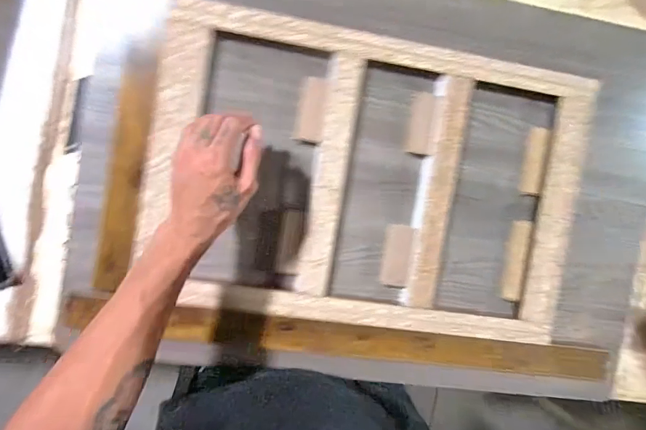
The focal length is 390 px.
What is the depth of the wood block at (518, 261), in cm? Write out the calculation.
Endpoints: (522, 220), (509, 302)
Physical size: about 11.6 cm
Size in the image = sqrt((522 - 509)^2 + (302 - 220)^2) = 83 px
Distance = focal length * physical size / size in the image = 390 * 11.6 / 83 = 54.5 cm
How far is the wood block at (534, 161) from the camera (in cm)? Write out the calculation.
Endpoints: (540, 127), (528, 195)
Physical size: about 9.7 cm
Size in the image = sqrt((540 - 528)^2 + (195 - 127)^2) = 69 px
Distance = focal length * physical size / size in the image = 390 * 9.7 / 69 = 54.8 cm
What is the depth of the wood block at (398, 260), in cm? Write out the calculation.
Endpoints: (402, 224), (392, 287)
Physical size: about 8.8 cm
Size in the image = sqrt((402 - 392)^2 + (287 - 224)^2) = 64 px
Distance = focal length * physical size / size in the image = 390 * 8.8 / 64 = 53.6 cm
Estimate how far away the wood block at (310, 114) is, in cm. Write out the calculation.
Endpoints: (314, 76), (306, 143)
Physical size: about 8.6 cm
Size in the image = sqrt((314 - 306)^2 + (143 - 76)^2) = 67 px
Distance = focal length * physical size / size in the image = 390 * 8.6 / 67 = 50.1 cm
